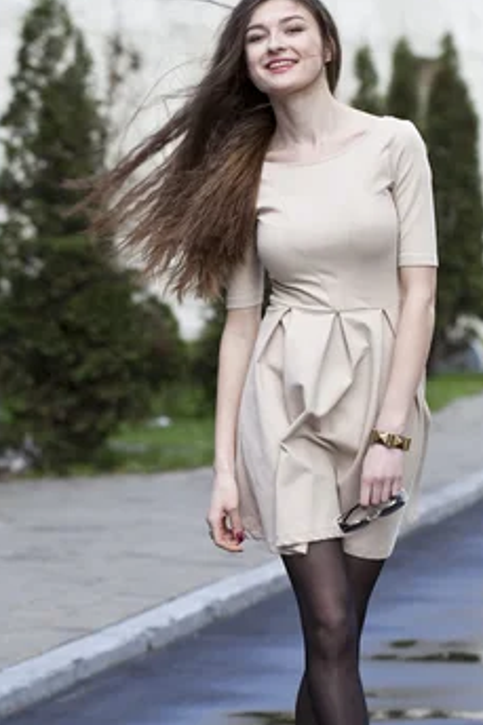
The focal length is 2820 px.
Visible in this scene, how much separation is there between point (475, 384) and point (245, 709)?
1722 cm

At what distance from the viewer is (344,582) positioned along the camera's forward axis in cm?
587

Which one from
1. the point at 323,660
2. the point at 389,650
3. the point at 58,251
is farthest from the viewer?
the point at 58,251

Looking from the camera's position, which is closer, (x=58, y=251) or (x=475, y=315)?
(x=58, y=251)

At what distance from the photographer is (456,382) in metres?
26.5

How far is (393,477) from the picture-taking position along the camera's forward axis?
580 cm

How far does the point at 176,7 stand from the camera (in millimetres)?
25554

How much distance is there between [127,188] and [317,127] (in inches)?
23.2

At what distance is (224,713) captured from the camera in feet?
29.5

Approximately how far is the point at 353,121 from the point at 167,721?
3.30 metres

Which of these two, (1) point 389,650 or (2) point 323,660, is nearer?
(2) point 323,660

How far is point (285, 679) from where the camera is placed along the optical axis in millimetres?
9741

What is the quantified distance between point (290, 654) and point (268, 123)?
14.9ft

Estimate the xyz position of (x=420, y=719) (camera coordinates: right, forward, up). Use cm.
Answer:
(56, 879, -111)

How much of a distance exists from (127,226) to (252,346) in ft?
1.76

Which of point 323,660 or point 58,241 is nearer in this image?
point 323,660

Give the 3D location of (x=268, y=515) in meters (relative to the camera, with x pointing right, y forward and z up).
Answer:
(0.06, 5.90, -0.32)

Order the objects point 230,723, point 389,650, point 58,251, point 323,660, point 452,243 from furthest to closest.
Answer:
1. point 452,243
2. point 58,251
3. point 389,650
4. point 230,723
5. point 323,660

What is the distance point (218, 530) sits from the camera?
19.8ft

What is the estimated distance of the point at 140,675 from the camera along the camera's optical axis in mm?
9939

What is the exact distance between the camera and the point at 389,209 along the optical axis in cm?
590

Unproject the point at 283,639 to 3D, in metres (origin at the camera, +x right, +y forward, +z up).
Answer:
(0.16, 10.82, -1.06)

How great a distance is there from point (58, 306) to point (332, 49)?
11.9m
